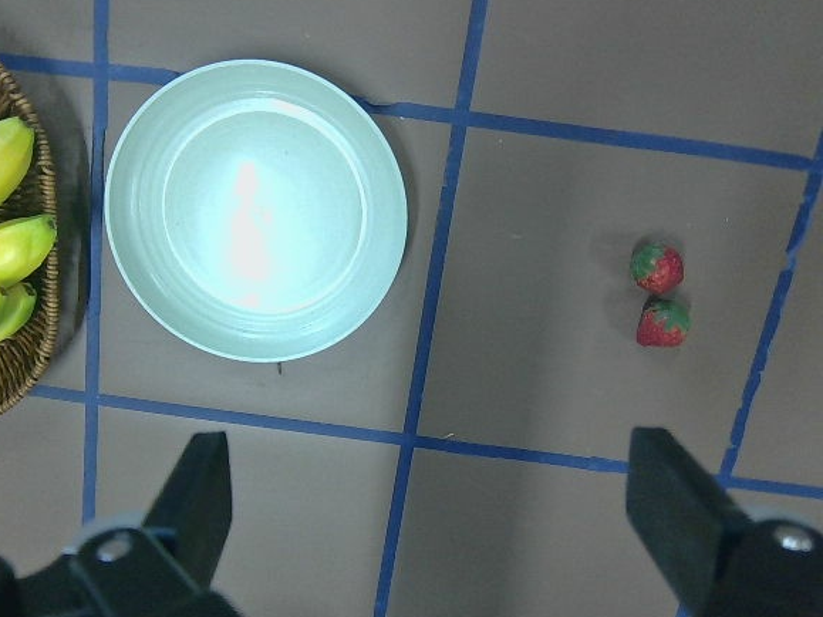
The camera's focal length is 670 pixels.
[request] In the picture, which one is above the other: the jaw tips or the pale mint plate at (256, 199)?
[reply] the pale mint plate at (256, 199)
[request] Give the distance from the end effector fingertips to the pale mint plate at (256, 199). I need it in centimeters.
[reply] 31.6
